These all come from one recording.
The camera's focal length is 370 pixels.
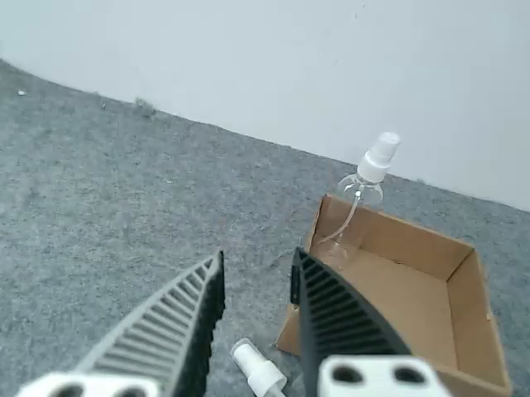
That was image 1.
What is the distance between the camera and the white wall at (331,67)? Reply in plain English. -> The camera is separated from the white wall at (331,67) by 53.1 cm.
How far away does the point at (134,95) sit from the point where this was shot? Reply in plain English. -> Looking through the camera, the point at (134,95) is about 61.2 cm away.
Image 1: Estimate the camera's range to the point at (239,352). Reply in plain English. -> The camera's distance to the point at (239,352) comes out to 29.6 cm.
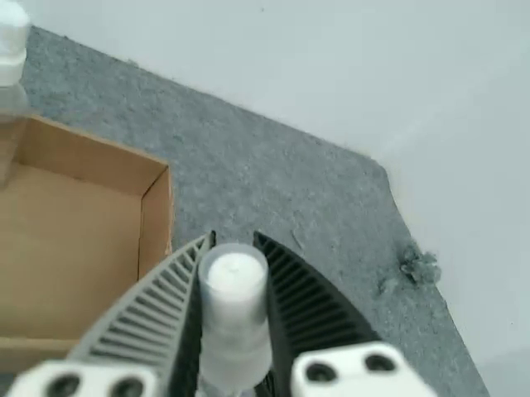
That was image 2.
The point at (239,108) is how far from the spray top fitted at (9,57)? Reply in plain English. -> The straight-line distance between the spray top fitted at (9,57) and the point at (239,108) is 38.8 cm.
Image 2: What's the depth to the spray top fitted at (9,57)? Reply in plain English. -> The camera sees the spray top fitted at (9,57) at a depth of 17.7 cm.
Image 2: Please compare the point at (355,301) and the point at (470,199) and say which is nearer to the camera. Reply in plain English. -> Weighing the point at (355,301) against the point at (470,199) for camera distance, the nearer is the point at (355,301).
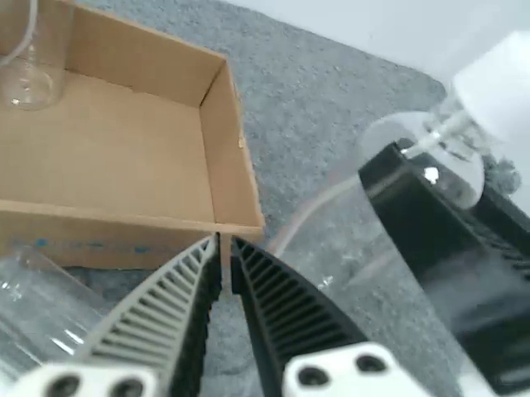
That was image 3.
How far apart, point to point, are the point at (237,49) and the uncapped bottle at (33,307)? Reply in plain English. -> From the point at (237,49) to the uncapped bottle at (33,307) it is 32.4 cm.
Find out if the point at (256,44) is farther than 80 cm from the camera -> nope
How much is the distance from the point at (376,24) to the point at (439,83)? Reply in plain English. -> The distance separating the point at (376,24) and the point at (439,83) is roughly 24.2 cm.
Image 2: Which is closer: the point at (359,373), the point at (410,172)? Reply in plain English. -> Depth-wise, of the point at (359,373) and the point at (410,172), the nearer is the point at (359,373).
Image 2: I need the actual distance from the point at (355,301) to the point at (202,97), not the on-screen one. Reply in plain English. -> The segment joining the point at (355,301) and the point at (202,97) has a length of 33.5 cm.
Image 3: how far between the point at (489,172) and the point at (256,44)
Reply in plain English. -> The direct distance between the point at (489,172) and the point at (256,44) works out to 38.8 cm.
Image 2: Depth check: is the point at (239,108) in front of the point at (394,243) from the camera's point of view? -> yep
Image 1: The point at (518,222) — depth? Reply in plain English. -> The distance between the lens and the point at (518,222) is 56.6 cm.
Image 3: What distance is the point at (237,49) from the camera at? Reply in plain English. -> The point at (237,49) lies at roughly 40.9 cm from the camera.
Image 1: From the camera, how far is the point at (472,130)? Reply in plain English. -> The depth of the point at (472,130) is 56.4 cm.
